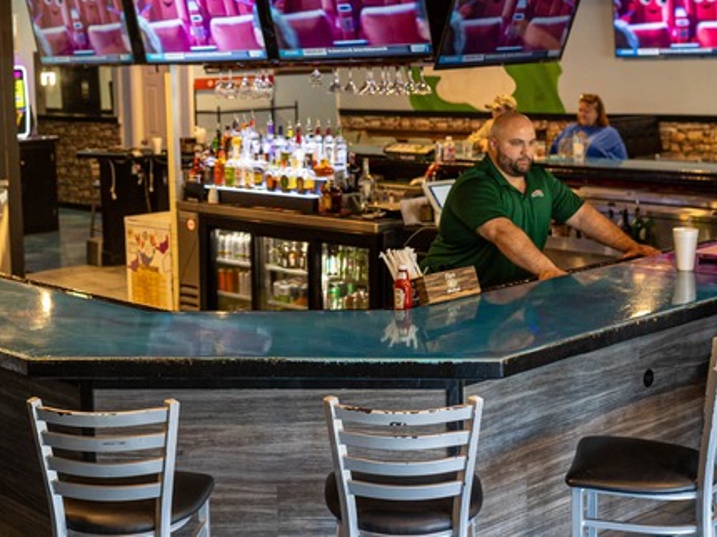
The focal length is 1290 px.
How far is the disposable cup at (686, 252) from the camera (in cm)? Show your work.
Opposite edges: (685, 225), (685, 272)
Real span ≈ 18.2 cm
Span in the image = 272 - 225 = 47 px
Depth = focal length * real span / span in the image = 1290 * 18.2 / 47 = 499.5 cm
